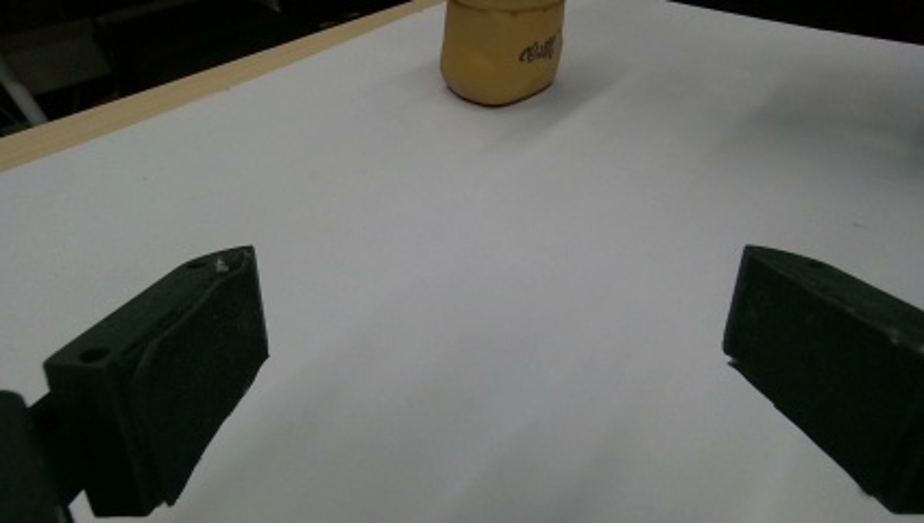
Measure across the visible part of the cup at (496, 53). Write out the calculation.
Actual span ~ 7.8 cm
Opposite edges: (441, 53), (558, 53)
Apparent span = 558 - 441 = 117 px
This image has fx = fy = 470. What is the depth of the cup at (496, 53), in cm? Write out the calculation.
Distance = focal length * actual span / apparent span = 470 * 7.8 / 117 = 31.3 cm
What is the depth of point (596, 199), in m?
0.245
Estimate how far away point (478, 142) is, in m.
0.286
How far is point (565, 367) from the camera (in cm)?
17.4
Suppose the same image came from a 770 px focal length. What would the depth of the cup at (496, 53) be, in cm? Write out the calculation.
Distance = focal length * actual span / apparent span = 770 * 7.8 / 117 = 51.3 cm
